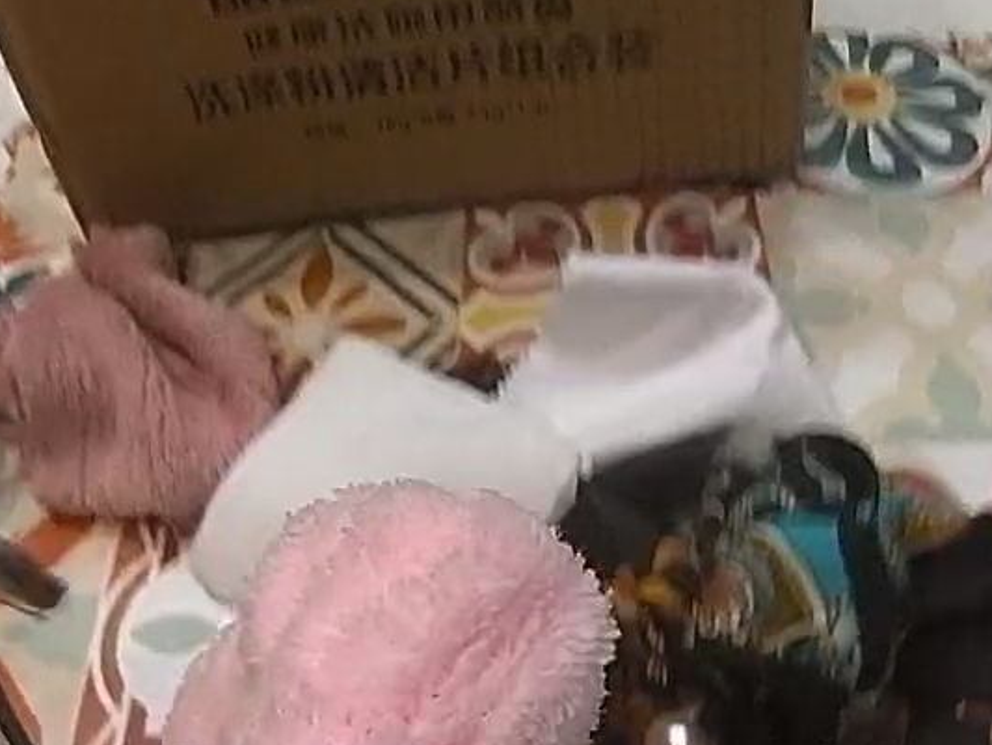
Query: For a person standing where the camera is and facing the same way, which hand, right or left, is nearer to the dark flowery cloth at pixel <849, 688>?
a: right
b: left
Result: a: right
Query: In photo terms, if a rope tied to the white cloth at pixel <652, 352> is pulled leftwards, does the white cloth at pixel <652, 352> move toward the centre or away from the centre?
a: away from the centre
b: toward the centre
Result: b: toward the centre
